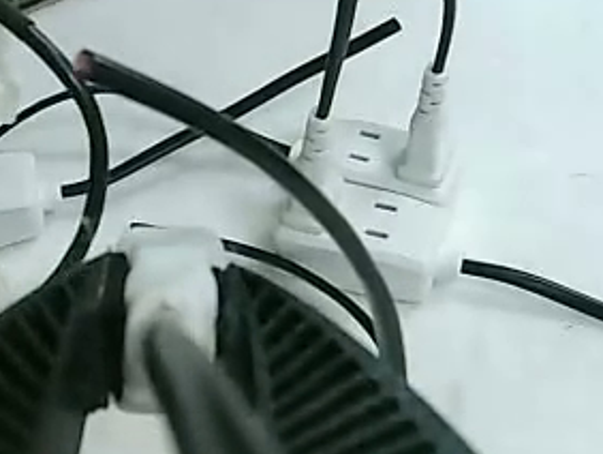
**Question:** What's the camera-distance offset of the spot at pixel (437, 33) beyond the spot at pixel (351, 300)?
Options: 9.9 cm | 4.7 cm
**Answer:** 9.9 cm

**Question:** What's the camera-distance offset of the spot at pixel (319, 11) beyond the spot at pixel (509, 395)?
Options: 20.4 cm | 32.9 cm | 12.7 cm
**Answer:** 12.7 cm

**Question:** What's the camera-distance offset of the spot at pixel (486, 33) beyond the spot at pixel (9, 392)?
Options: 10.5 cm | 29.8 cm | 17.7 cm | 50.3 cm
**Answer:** 29.8 cm

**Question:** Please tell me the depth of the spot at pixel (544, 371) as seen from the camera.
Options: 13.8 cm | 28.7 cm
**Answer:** 28.7 cm

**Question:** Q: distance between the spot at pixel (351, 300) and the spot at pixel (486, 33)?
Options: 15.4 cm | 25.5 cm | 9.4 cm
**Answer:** 15.4 cm

